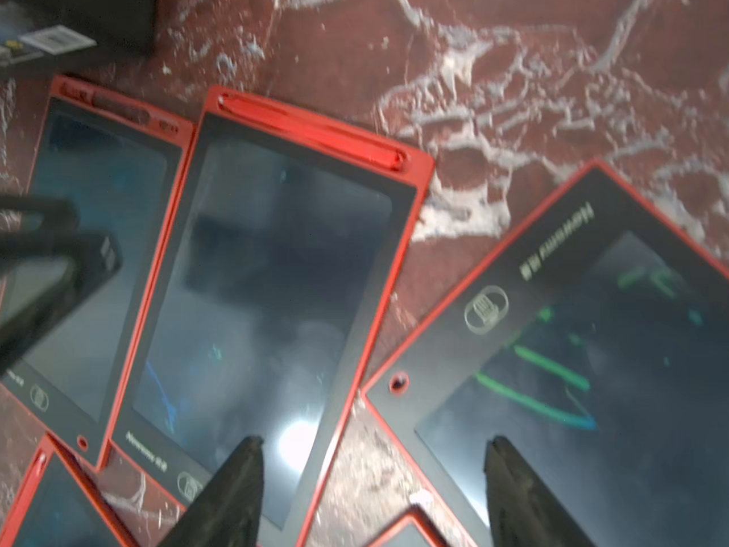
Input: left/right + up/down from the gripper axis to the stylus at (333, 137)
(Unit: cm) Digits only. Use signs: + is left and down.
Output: 2.1, -4.2
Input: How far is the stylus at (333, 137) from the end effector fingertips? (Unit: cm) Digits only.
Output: 14.5
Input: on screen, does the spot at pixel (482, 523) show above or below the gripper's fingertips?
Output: below
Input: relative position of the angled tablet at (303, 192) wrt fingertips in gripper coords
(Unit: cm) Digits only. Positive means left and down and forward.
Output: 3.8, -1.7, 13.0
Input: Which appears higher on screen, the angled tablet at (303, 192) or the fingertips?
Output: the angled tablet at (303, 192)
